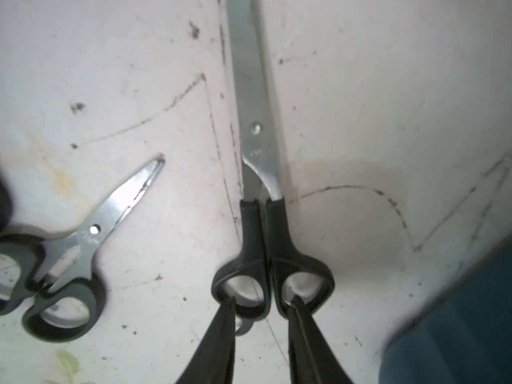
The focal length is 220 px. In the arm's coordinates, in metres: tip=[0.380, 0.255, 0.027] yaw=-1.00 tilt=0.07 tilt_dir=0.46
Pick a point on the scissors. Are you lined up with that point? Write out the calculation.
Scissors: pixel (37, 253)
Going straight down, the gripper lands at: (260, 301)
Offset right in the image ≈ -0.095 m
Offset up in the image ≈ 0.022 m
Image right, in the arm's axes = (cos(yaw), sin(yaw)) = (cos(-1.00), sin(-1.00)) = (0.540, -0.841)
Image up, in the arm's axes = (-sin(yaw), cos(yaw)) = (0.841, 0.540)
Move = offset right × image right + offset up × image up = -0.095 × (0.540, -0.841) + 0.022 × (0.841, 0.540) = (-0.033, 0.092) m
Target = tip + move = (0.380, 0.255) + (-0.033, 0.092) = (0.347, 0.347) m
Distance to move = √((-0.033)² + 0.092²) = 0.098 m
Lined up (within 0.02 m)? 0.098 ≥ 0.02, so no
